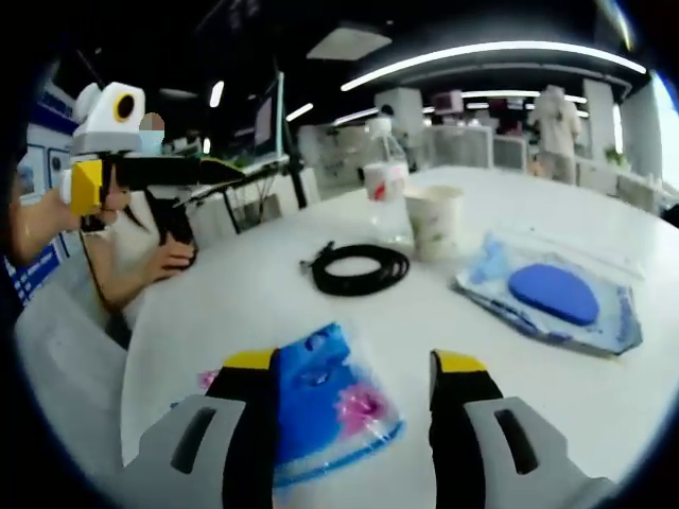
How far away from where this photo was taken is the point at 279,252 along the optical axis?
1.174ft

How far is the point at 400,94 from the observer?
4210 mm

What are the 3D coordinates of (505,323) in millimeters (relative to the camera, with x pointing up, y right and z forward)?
(-59, 130, 149)

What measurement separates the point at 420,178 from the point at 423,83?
5.280 metres

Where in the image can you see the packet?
[318, 398]

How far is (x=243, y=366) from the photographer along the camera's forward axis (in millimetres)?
82

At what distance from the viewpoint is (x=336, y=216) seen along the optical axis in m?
0.472

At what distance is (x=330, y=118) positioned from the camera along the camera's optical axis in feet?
15.599

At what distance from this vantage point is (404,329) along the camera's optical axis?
175 mm

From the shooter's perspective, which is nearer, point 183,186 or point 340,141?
point 183,186

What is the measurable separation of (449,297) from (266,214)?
6.428 ft

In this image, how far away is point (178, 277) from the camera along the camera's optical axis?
1.138 feet

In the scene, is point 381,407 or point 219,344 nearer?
point 381,407

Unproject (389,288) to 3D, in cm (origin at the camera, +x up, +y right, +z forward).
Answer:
(-3.7, 4.1, 22.8)

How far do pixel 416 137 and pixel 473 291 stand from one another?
3.682m

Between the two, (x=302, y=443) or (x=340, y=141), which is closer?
(x=302, y=443)

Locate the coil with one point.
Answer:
[362,267]

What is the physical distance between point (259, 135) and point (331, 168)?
451.5 cm

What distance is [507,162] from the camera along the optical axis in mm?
1457
